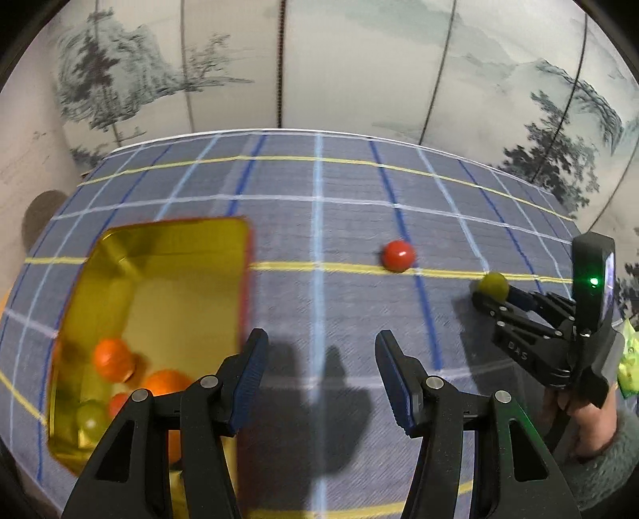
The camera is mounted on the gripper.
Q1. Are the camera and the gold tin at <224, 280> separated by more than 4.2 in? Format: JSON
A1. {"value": true}

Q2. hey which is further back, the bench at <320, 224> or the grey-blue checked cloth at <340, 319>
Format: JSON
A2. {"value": "bench"}

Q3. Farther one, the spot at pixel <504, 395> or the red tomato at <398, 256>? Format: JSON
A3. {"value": "red tomato at <398, 256>"}

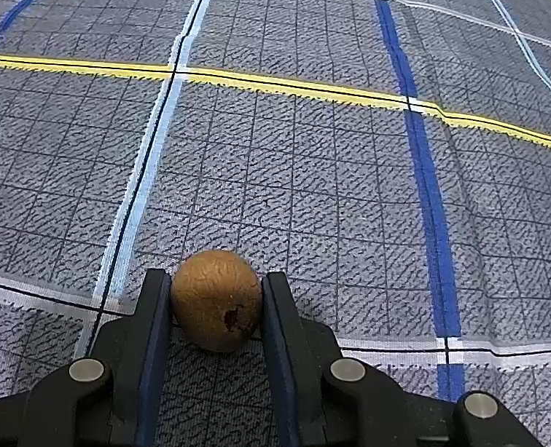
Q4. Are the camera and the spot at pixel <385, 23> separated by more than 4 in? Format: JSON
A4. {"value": true}

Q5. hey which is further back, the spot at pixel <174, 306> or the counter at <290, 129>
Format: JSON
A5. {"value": "counter at <290, 129>"}

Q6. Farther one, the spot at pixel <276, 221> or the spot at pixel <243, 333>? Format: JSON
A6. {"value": "spot at pixel <276, 221>"}

